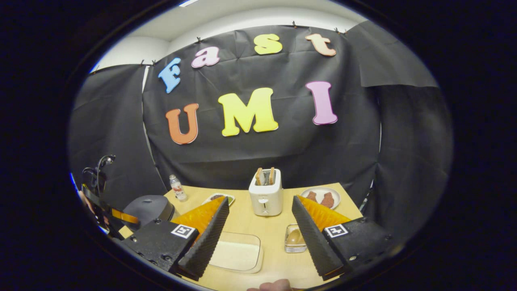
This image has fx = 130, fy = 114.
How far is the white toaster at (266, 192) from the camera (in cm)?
50.0
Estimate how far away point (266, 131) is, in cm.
78.2
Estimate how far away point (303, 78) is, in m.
0.697
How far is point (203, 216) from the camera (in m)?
0.094
